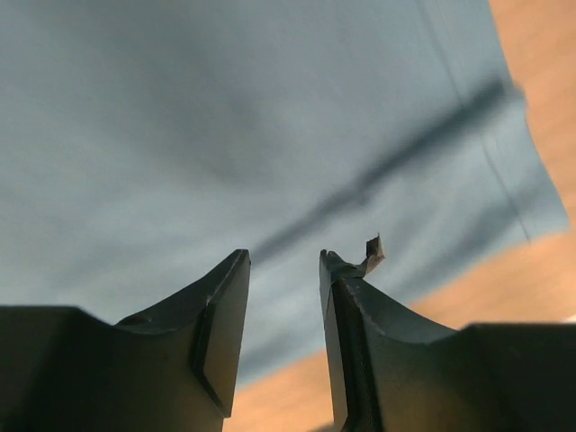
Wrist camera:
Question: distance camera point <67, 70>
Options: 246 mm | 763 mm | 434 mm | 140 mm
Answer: 140 mm

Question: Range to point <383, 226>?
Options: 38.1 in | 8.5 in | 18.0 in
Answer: 8.5 in

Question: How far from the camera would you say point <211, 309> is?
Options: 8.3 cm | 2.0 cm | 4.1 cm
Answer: 8.3 cm

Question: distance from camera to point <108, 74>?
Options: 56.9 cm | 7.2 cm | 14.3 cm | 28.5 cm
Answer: 14.3 cm

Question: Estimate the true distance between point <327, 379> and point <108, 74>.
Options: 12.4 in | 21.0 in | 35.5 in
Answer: 12.4 in

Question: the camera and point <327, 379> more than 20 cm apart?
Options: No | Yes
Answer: Yes

